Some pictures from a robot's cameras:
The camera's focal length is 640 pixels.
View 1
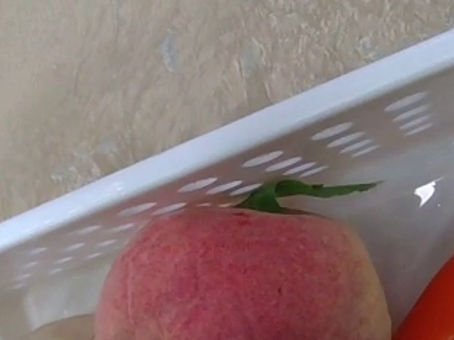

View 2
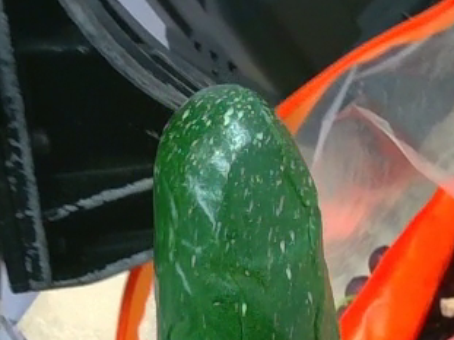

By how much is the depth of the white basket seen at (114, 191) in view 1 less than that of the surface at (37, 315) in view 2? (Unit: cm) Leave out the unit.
49.0

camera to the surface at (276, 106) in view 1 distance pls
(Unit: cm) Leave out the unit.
11.3

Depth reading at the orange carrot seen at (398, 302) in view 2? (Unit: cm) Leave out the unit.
27.9

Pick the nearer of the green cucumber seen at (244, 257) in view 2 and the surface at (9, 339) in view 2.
green cucumber seen at (244, 257) in view 2

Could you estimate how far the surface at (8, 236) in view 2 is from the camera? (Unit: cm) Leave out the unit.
14.7

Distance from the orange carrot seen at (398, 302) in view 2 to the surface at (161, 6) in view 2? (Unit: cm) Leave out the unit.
27.1

